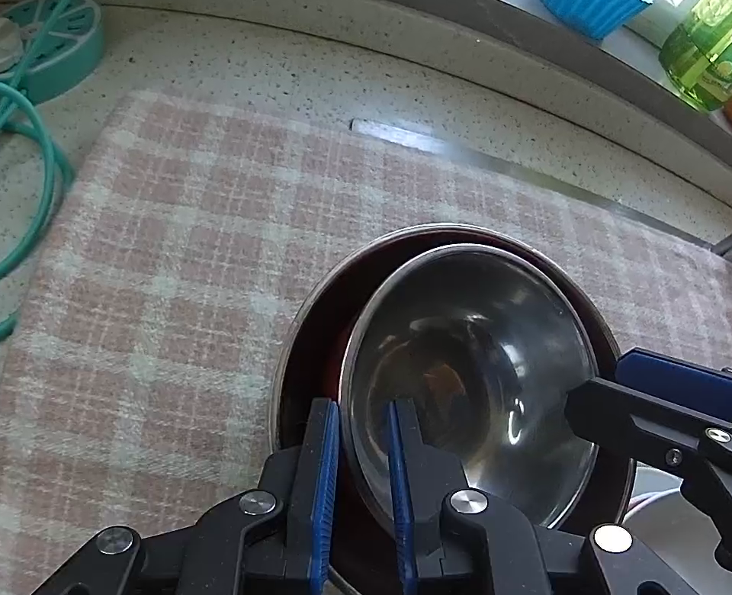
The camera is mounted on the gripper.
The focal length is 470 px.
| more distant of the white dish at (663,516) / the wider dark red bowl at (315,317) | The white dish |
| the wider dark red bowl at (315,317) distance from the pink checked cloth at (191,257) | 0.10 m |
| farther from camera (the steel bowl at (471,379) vs the pink checked cloth at (191,257)) | The pink checked cloth |
| the spot at (520,561) depth value | 0.06 m |
| the spot at (82,532) distance to camera | 0.15 m |
